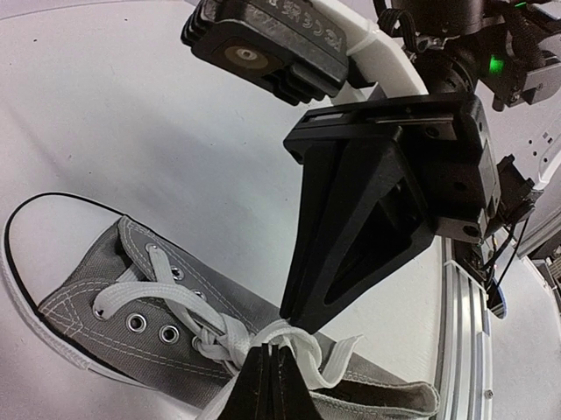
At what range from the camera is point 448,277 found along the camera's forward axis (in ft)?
1.099

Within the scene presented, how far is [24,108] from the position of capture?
0.644ft

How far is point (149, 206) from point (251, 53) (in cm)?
15.6

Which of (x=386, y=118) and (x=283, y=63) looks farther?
(x=386, y=118)

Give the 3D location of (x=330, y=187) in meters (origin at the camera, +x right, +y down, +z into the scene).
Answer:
(0.023, -0.007, 0.119)

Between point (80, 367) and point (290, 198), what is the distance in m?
0.227

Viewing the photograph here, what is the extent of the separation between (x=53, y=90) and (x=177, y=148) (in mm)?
148

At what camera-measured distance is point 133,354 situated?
0.357 ft

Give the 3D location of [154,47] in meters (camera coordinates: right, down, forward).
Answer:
(-0.168, -0.223, 0.361)

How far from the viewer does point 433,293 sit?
1.003ft

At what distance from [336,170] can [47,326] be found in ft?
0.488

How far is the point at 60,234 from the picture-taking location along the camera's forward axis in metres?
0.120

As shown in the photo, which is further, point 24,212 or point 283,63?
point 24,212

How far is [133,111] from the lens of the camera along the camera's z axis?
261mm

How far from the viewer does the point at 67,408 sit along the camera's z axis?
0.102m

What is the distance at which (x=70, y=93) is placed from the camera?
0.235 metres

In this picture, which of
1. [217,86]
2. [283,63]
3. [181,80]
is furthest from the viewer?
[217,86]

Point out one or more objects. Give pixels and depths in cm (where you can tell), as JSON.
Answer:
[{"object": "white lace", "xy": [302, 354]}, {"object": "tongue", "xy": [386, 395], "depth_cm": 12.7}, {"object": "grey shoe", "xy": [104, 307], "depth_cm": 10.5}]
